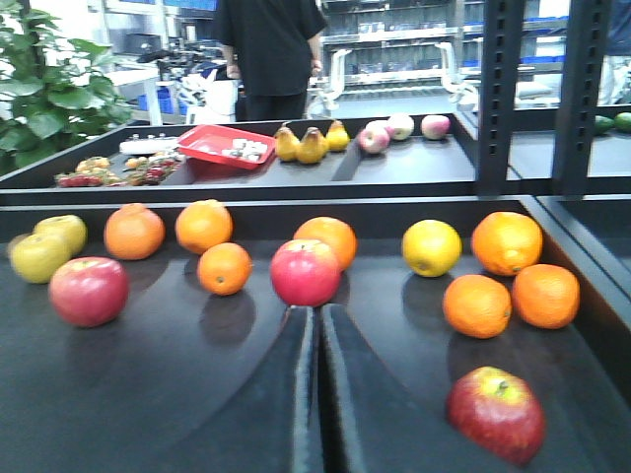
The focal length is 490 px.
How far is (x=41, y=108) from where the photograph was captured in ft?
7.405

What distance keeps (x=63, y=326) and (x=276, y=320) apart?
290 mm

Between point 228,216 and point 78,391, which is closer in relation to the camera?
point 78,391

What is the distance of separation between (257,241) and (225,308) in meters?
0.233

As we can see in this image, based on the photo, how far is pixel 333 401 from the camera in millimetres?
89

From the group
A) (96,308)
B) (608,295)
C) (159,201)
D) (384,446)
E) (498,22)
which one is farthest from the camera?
(159,201)

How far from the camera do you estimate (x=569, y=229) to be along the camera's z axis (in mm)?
698

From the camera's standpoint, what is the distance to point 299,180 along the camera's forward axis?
1216mm

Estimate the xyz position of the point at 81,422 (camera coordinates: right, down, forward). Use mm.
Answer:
(-233, 202, 496)

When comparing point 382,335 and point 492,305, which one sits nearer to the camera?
point 492,305

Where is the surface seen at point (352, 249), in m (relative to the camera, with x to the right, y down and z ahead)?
(0.060, 0.042, 0.741)

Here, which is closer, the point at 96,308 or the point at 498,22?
the point at 96,308

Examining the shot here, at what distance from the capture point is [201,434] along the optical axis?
0.067 m

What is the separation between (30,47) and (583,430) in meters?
2.653

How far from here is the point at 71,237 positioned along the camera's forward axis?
2.767 feet

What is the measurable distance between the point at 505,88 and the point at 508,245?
0.279 metres

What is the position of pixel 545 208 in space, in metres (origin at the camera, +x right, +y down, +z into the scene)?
(0.372, -0.022, 0.784)

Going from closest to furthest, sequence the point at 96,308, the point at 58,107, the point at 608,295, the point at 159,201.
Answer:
the point at 608,295
the point at 96,308
the point at 159,201
the point at 58,107

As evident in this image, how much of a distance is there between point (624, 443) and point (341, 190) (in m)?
0.642

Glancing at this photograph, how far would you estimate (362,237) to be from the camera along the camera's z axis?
0.882 m

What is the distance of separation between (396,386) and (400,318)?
22.44 inches

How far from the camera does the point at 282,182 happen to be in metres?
1.217

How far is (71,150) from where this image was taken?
4.687ft
